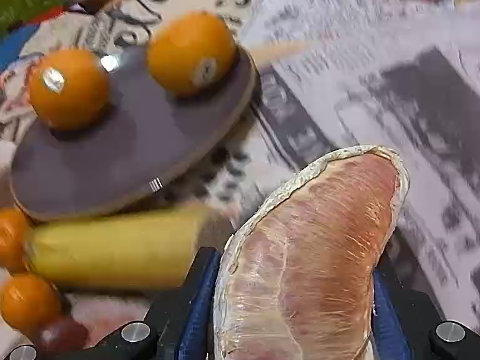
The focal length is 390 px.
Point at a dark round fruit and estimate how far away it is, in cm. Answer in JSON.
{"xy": [62, 336], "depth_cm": 14.3}
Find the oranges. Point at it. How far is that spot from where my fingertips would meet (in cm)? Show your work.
Where the fingertips would meet: at (292, 272), depth ≈ 12.9 cm
Oranges: at (191, 54), depth ≈ 23.7 cm
Ahead = object depth - fingertip depth = 23.7 - 12.9 = 10.8 cm
Right of the fingertips ≈ -6.4 cm
Down from the fingertips ≈ -10.8 cm
Total distance = sqrt(ahead^2 + right^2 + down^2) = sqrt(10.8^2 + (-6.4)^2 + (-10.8)^2) = 16.6 cm
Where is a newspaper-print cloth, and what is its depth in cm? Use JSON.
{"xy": [457, 101], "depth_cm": 22.9}
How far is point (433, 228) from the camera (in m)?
0.171
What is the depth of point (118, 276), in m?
0.154
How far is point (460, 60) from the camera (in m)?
0.250
